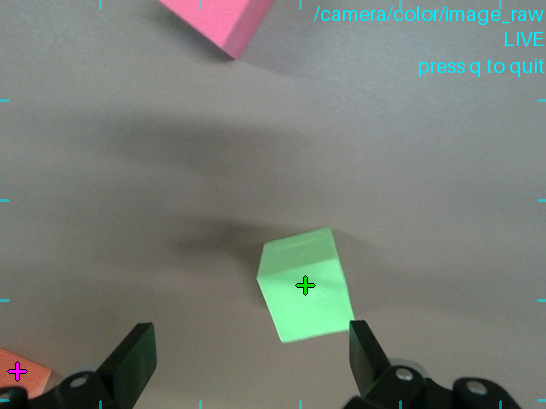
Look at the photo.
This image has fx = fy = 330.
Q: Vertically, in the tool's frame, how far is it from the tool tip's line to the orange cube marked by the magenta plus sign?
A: Down 13 centimetres.
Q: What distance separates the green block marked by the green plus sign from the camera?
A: 22 centimetres.
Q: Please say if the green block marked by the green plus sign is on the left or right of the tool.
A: Right.
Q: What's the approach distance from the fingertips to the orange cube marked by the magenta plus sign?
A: 17 centimetres.
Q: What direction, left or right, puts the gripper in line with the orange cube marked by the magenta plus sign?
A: Left.
